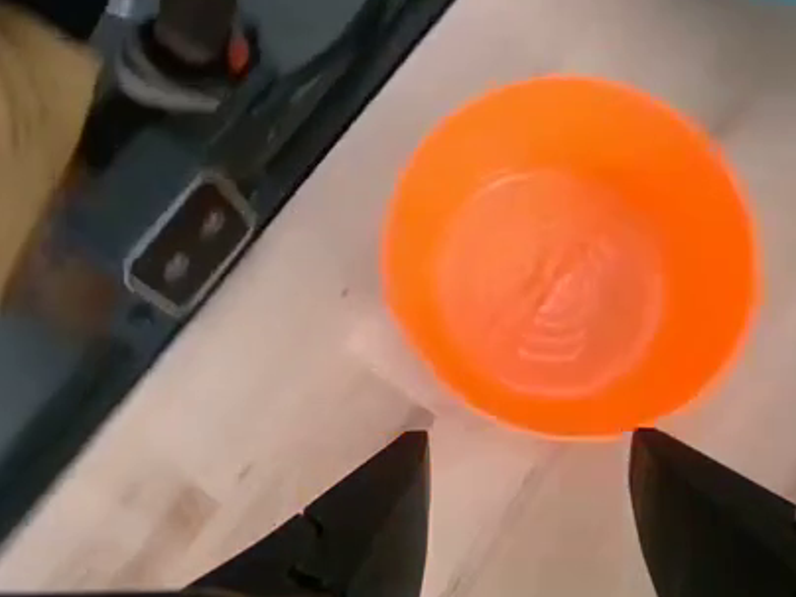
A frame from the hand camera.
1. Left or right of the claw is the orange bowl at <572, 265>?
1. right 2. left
1
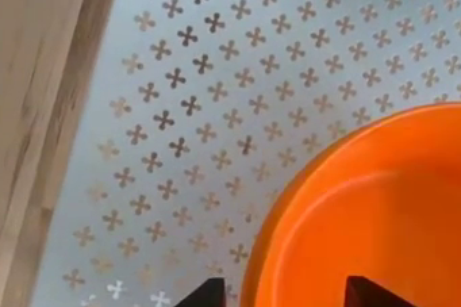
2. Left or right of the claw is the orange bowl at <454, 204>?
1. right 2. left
1
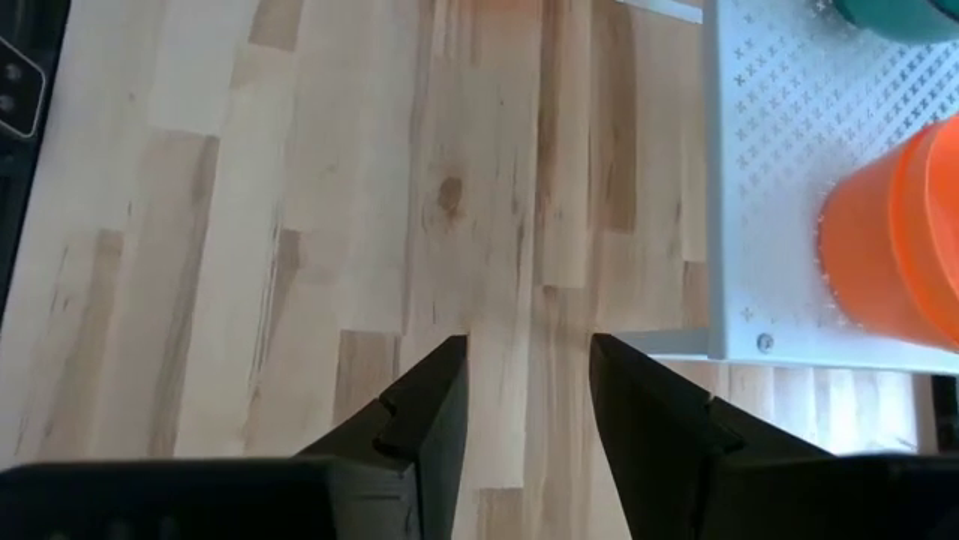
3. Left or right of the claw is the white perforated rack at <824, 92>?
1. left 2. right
2
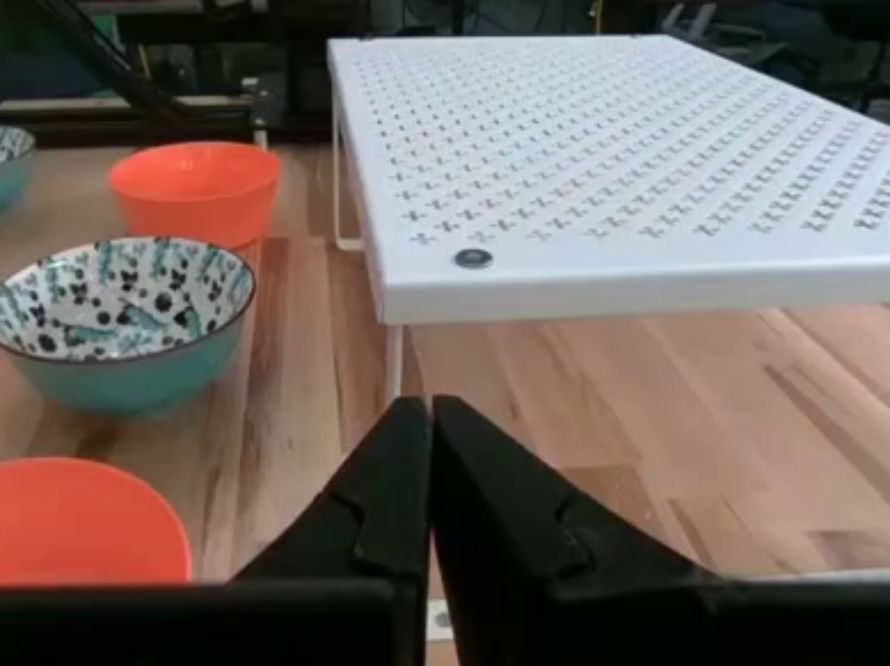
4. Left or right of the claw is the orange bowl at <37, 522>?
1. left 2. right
1
